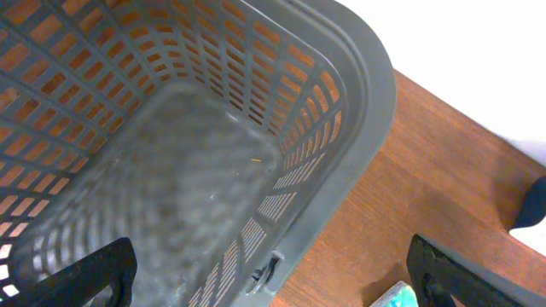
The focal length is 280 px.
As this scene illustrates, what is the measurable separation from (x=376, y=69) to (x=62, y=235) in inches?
17.67

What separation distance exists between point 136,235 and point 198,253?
9.2 cm

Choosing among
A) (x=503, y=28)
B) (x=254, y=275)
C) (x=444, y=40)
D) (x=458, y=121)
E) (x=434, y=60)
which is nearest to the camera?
(x=254, y=275)

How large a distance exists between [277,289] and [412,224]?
37.0 cm

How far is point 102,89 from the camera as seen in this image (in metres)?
0.333

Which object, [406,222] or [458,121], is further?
[458,121]

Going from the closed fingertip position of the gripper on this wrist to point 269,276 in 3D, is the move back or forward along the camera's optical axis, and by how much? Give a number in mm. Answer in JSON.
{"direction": "forward", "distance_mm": 49}

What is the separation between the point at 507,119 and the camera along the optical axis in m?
0.447

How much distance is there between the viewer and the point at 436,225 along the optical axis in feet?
1.447

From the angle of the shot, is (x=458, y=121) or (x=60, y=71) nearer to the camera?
(x=60, y=71)

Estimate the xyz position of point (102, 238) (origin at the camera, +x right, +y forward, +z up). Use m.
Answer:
(-0.241, 0.386, -0.118)

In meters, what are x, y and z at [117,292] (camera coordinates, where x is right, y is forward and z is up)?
(-0.050, 0.087, -0.044)

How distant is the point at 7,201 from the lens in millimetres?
321

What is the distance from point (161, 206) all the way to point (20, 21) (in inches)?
10.19

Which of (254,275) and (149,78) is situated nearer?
(254,275)

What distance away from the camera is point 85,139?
363mm

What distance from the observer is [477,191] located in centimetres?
45.7

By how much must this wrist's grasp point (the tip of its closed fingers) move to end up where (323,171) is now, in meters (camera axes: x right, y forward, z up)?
(0.030, 0.069, 0.023)

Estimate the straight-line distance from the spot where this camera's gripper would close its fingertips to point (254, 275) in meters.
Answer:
0.060

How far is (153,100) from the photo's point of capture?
0.427 meters

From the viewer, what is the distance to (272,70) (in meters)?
0.278

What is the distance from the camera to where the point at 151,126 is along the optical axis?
0.425m

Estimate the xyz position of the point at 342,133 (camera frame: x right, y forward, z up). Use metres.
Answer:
(0.044, 0.179, 0.013)

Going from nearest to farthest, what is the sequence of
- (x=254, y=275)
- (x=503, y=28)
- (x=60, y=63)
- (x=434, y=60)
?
1. (x=254, y=275)
2. (x=60, y=63)
3. (x=503, y=28)
4. (x=434, y=60)

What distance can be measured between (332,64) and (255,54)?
92 millimetres

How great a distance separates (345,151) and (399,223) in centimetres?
33.7

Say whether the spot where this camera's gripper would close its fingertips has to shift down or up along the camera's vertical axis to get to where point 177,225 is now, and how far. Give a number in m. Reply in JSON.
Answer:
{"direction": "down", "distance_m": 0.068}
